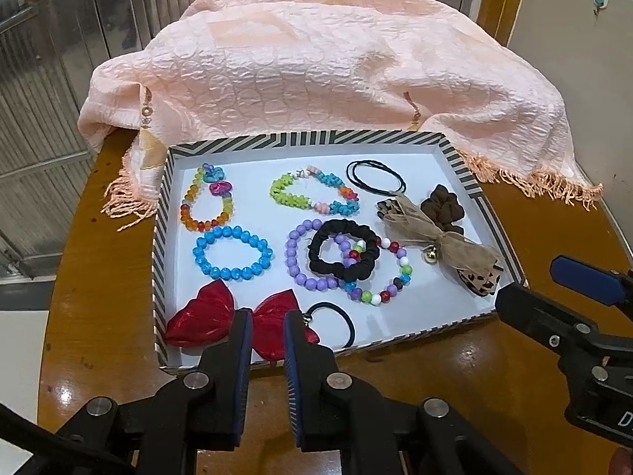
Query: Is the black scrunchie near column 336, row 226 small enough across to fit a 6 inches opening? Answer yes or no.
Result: Yes
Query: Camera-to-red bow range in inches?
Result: I'd estimate 8.9 inches.
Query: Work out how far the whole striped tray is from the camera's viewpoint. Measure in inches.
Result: 10.0 inches, roughly.
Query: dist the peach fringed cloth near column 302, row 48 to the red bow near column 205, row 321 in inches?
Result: They're about 11.9 inches apart.
